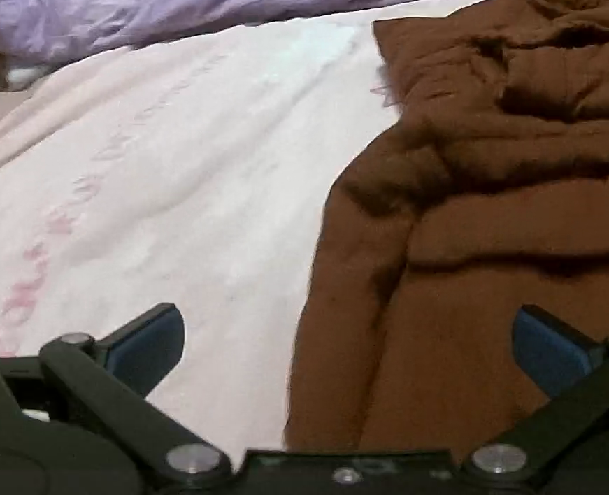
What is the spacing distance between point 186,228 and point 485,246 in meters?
0.178

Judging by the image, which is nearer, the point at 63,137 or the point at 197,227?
the point at 197,227

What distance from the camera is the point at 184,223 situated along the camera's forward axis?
316mm

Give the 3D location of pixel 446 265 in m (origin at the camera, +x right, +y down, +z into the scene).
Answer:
(0.060, 0.008, 0.218)

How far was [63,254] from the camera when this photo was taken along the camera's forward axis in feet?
1.044

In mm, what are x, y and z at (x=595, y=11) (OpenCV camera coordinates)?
(212, -169, 313)

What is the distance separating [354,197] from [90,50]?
60.1 cm

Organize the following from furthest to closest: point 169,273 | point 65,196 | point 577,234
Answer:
point 65,196 → point 169,273 → point 577,234

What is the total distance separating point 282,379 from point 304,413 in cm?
4.2

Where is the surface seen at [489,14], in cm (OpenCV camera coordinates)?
(16.6, -20.8, 41.8)

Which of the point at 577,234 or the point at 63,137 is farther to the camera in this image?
the point at 63,137

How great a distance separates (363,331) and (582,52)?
0.789ft

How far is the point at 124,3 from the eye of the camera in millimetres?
680

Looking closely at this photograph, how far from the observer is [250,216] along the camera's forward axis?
0.309 m

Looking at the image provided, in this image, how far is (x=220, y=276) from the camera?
10.79 inches

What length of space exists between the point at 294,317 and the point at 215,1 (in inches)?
20.36

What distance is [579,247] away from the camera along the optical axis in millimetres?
198

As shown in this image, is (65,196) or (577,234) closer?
(577,234)

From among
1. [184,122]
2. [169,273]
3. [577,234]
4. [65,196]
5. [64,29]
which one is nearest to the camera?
[577,234]

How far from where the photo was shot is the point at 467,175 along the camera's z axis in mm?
257

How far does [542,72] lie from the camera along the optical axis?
273 millimetres

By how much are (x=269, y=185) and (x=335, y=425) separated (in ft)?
0.625

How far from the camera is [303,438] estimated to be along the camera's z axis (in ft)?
0.553
